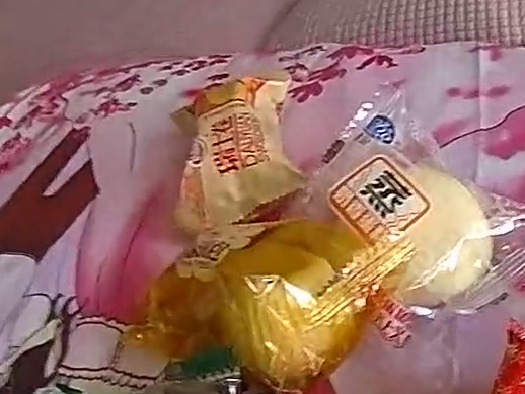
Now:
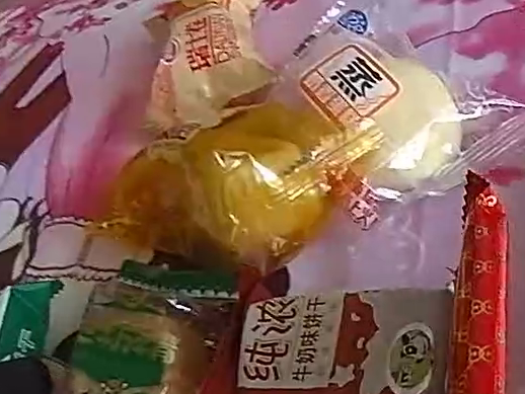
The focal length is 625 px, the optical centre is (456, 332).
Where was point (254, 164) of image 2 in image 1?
[287, 287]
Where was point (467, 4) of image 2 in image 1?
[493, 98]
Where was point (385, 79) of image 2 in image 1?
[415, 195]
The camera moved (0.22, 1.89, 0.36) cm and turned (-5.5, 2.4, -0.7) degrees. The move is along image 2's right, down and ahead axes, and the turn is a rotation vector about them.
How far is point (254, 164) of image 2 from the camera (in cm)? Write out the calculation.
Same point in image 1: (287, 287)
Lens distortion: too large to triangulate
Estimated depth ≈ 17.0 cm
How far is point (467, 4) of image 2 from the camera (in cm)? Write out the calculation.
Same point in image 1: (493, 98)
Lens distortion: too large to triangulate
Estimated depth ≈ 28.0 cm
